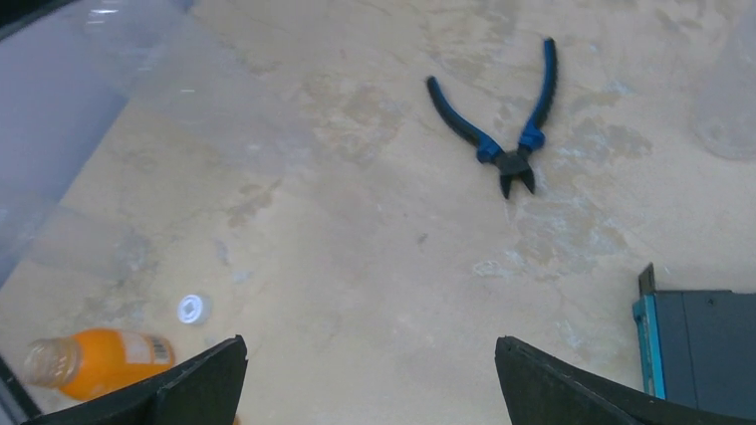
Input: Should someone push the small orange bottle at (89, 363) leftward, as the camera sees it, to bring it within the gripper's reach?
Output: No.
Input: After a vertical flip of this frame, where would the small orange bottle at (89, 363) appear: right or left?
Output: Left.
